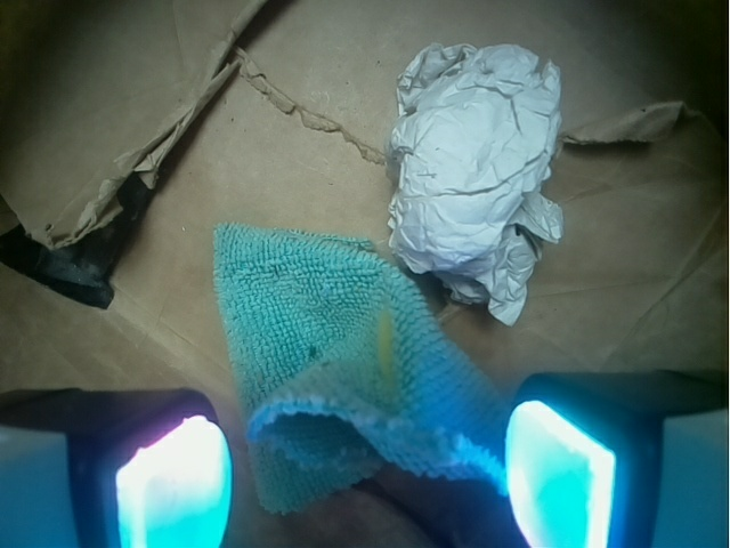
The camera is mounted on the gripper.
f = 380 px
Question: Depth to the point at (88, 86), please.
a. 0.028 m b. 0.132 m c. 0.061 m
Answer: b. 0.132 m

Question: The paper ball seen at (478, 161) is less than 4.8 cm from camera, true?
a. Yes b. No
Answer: b. No

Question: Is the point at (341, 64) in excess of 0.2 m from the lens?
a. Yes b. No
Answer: b. No

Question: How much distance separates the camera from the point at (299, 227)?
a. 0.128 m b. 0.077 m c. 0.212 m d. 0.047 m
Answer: a. 0.128 m

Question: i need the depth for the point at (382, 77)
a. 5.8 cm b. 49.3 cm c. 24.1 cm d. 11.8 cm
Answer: d. 11.8 cm

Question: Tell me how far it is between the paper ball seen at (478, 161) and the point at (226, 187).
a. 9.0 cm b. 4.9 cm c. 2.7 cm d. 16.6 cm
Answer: a. 9.0 cm

